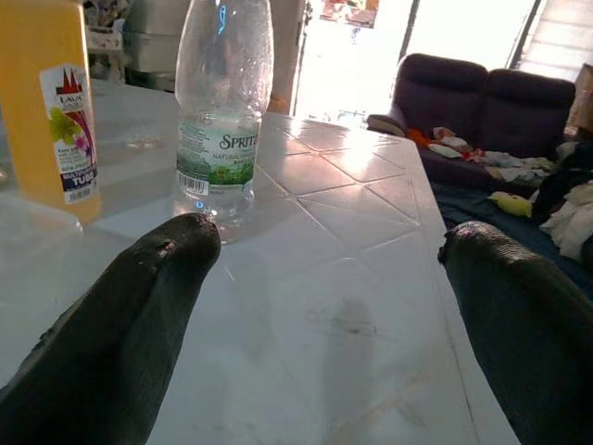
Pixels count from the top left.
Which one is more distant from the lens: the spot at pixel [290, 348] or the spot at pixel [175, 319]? The spot at pixel [290, 348]
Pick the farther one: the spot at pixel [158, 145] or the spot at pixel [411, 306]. The spot at pixel [158, 145]
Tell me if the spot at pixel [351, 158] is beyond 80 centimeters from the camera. Nope
